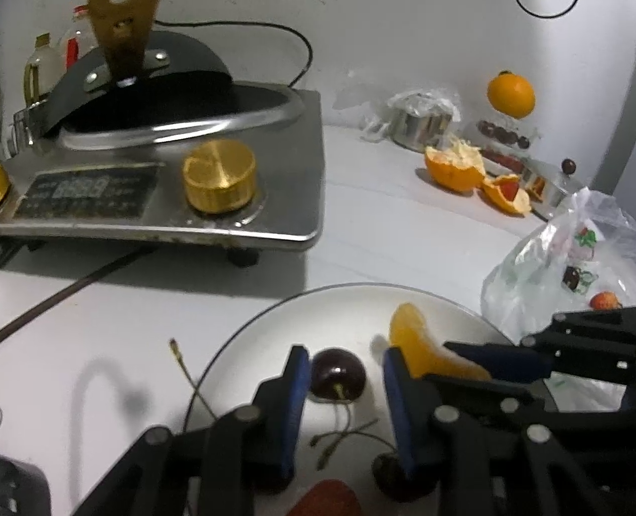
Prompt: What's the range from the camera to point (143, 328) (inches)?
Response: 6.6 in

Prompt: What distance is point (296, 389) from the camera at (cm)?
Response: 9.2 cm

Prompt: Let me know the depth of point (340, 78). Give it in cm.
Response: 52.2 cm

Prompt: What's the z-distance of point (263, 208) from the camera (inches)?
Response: 6.3 in

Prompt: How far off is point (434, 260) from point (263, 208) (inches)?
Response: 6.7 in

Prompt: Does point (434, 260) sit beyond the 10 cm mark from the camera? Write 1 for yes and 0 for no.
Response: 1

